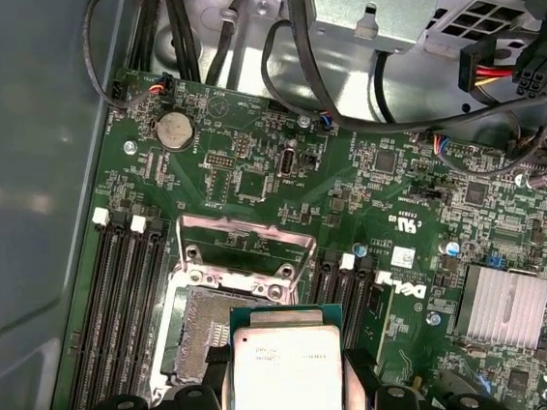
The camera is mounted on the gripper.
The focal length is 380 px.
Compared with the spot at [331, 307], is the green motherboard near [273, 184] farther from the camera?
yep
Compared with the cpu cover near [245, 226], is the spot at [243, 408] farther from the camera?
nope
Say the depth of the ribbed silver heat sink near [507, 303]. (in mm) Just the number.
219
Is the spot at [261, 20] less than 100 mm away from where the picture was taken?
nope
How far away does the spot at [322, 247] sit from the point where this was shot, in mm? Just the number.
225
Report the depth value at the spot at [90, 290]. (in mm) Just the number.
214
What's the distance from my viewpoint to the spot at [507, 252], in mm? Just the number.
233
